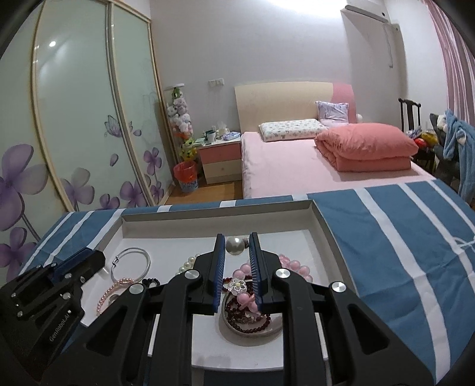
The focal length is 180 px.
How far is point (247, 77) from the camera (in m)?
1.794
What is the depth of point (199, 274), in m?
0.076
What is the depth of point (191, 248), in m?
0.244
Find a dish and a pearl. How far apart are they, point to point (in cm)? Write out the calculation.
Dish: pixel (252, 334), depth ≈ 12.6 cm
Pearl: pixel (235, 246), depth ≈ 12.0 cm
Offset across the image ≈ 9.0 cm
Depth offset = 12.6 - 12.0 = 0.6 cm
Straight-line distance = sqrt(offset across the image^2 + depth offset^2) = sqrt(9.0^2 + 0.6^2) = 9.0 cm
